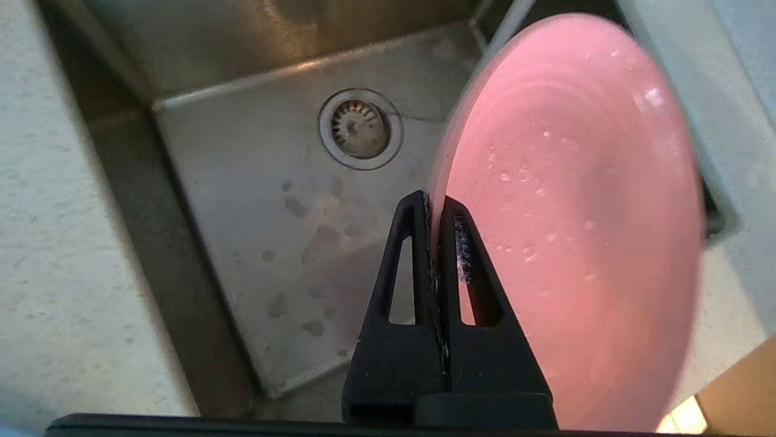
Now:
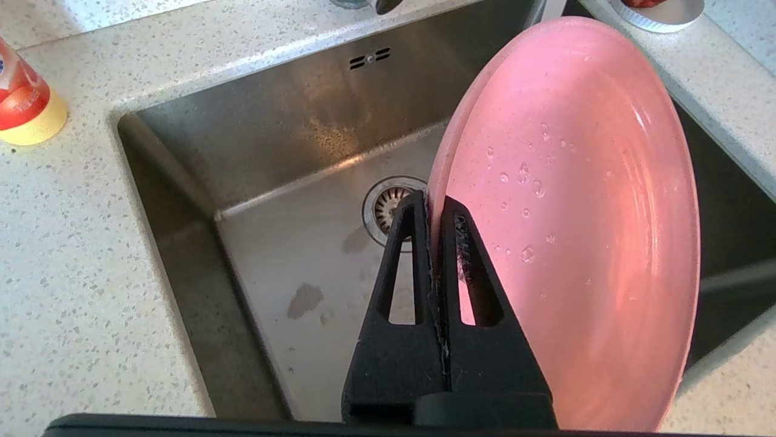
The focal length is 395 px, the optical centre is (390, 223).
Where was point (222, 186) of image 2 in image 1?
[161, 71]
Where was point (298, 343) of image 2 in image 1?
[242, 249]
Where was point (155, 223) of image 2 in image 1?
[87, 111]
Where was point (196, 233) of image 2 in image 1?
[132, 124]
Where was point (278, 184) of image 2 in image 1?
[227, 78]
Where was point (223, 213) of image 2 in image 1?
[162, 104]
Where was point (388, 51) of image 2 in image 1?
out of view
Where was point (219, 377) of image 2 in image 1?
[163, 281]
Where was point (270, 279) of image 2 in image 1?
[214, 182]
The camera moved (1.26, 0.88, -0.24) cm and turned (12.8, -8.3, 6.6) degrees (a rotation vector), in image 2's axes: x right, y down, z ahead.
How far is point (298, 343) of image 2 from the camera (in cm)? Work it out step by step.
Same point in image 1: (242, 249)
Lens distortion: small
Corrected for the turn = (242, 249) rotated by (-12.8, 8.3, -6.6) degrees = (308, 351)
Disparity in x = 308 − 298 = 10 px
Pixels from centre = 308 − 390 = -82 px
Depth = (focal length × move right − pixels from centre × move ahead) / disparity = (395 × 1.26 − (-82) × (-0.24)) / 10 = (497.7 − 19.68) / 10 = 478.02 / 10 = 47.8 cm
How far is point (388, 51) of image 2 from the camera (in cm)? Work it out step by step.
Same point in image 1: out of view, so can't triangulate
Depth by eye ≈ 43.6 cm
